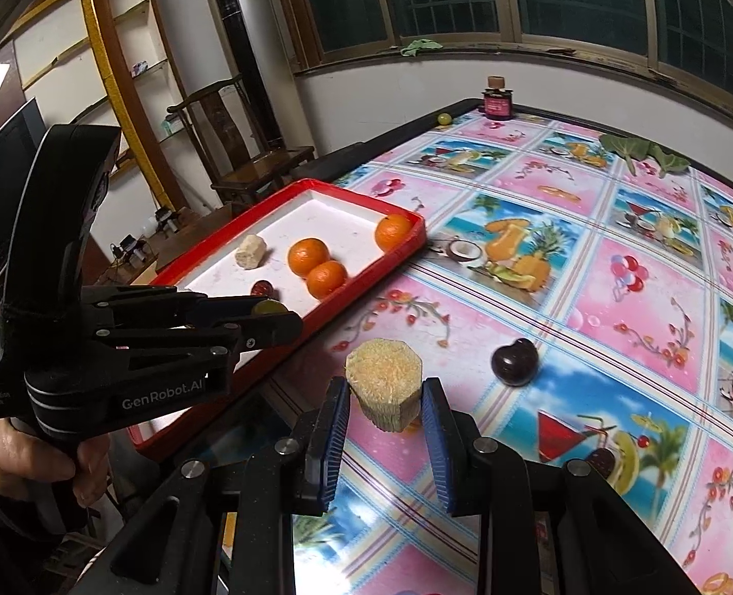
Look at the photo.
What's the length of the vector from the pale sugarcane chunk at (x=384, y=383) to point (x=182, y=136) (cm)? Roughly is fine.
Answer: 212
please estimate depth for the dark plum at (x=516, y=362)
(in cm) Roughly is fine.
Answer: 17
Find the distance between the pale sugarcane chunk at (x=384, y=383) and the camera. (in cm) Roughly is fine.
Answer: 12
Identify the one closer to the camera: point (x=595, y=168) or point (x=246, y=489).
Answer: point (x=246, y=489)
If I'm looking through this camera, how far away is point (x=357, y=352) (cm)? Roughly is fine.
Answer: 13
